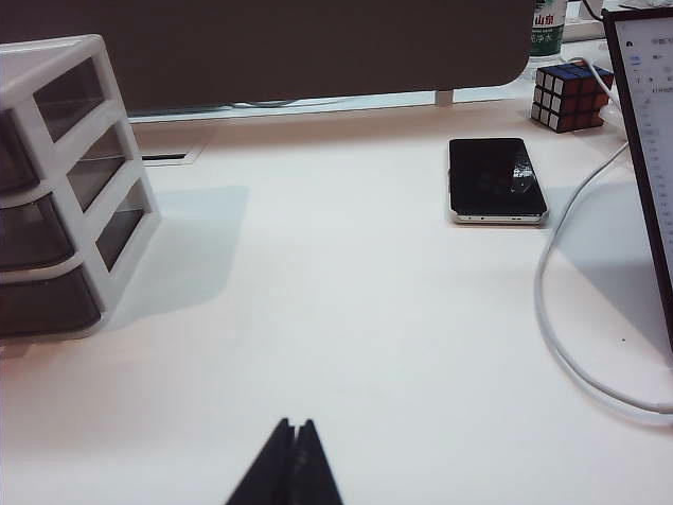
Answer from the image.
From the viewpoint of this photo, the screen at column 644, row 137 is 277 mm away.
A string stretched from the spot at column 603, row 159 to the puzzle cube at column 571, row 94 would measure 87 mm.
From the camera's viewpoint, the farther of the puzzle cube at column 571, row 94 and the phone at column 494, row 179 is the puzzle cube.
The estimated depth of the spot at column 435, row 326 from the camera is 301 mm.
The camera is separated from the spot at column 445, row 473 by 222 mm.
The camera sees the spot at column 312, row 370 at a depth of 280 mm.
